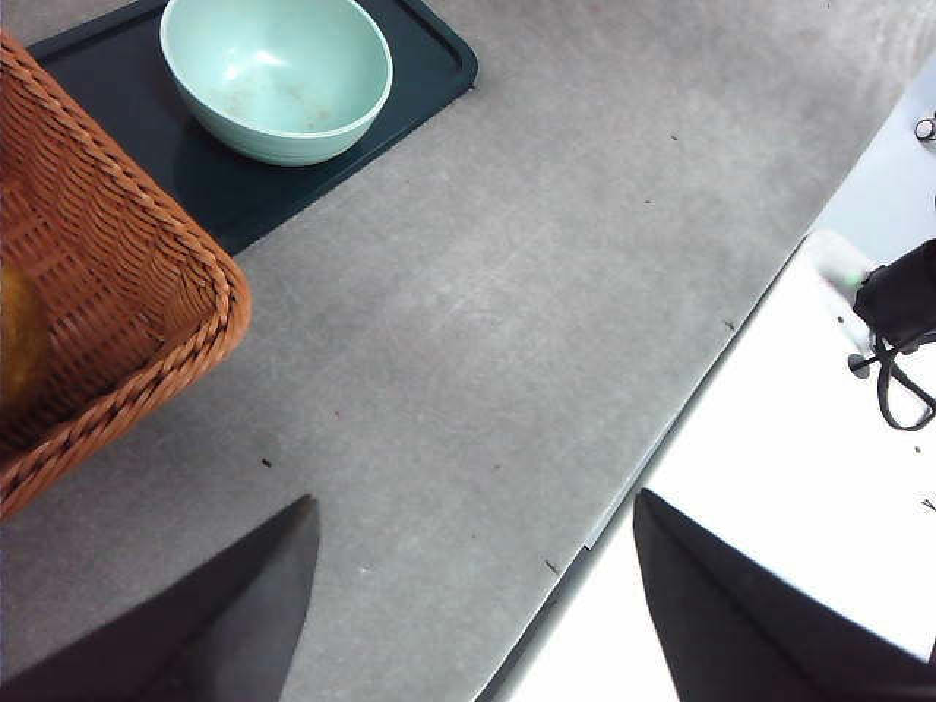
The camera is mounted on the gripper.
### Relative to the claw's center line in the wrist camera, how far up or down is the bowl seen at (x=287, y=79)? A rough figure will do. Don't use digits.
eighty-five millimetres up

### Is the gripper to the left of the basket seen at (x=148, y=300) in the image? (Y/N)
N

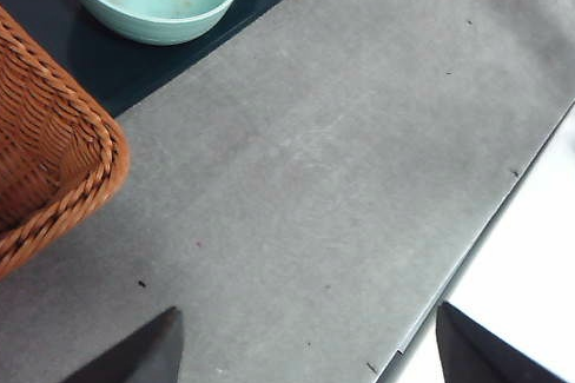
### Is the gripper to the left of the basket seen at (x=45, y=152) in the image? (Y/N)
N

